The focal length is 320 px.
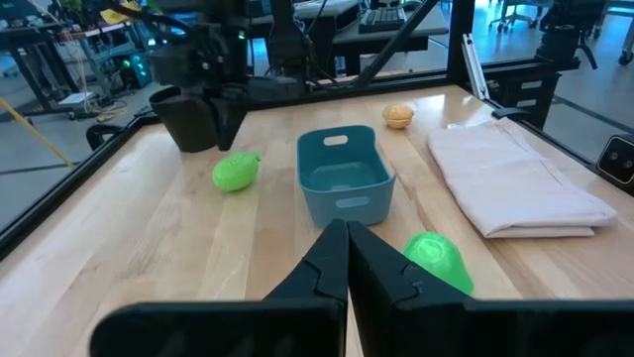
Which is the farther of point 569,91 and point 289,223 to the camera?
point 569,91

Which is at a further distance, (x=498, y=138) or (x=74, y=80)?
(x=74, y=80)

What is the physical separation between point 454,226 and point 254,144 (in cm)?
37.4

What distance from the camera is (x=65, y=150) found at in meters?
2.81

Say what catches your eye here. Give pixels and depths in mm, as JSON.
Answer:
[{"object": "pale yellow-green fruit", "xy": [236, 172], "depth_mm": 431}]

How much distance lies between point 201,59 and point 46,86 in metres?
4.61

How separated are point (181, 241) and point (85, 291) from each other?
10.1 centimetres

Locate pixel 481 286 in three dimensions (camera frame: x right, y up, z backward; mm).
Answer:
(140, -90, -274)

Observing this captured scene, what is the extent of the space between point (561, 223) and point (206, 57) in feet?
1.25

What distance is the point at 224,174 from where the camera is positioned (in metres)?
0.43

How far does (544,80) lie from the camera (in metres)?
0.75

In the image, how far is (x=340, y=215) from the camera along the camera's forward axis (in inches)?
13.37

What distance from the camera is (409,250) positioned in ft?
0.89

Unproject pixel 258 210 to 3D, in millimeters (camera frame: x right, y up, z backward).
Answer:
(-78, -37, -406)

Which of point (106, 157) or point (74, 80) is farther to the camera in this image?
point (74, 80)

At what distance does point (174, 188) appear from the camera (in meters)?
0.48

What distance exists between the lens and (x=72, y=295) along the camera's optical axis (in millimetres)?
319

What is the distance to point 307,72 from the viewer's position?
0.71 metres
